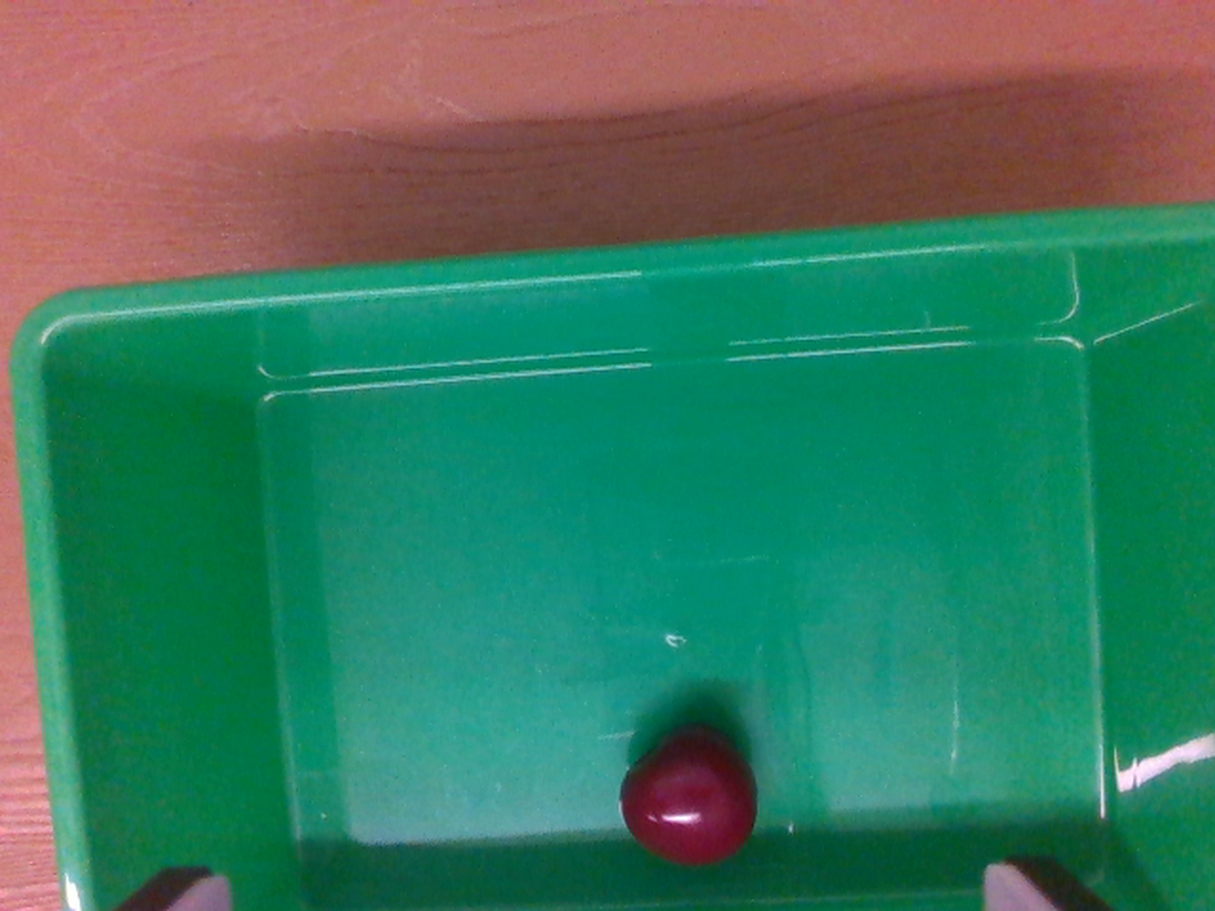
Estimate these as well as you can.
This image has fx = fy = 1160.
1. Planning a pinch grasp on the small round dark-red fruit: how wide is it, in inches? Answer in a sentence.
The small round dark-red fruit has a width of 2.1 inches.
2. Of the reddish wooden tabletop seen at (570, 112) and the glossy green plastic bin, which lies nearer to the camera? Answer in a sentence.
Between the reddish wooden tabletop and the glossy green plastic bin, the lens is nearest to the glossy green plastic bin.
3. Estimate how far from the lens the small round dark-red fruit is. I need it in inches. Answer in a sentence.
Seen from the camera, the small round dark-red fruit lies at a depth of 17.4 inches.
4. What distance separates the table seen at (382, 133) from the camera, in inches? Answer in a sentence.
The depth of the table is 18.8 inches.
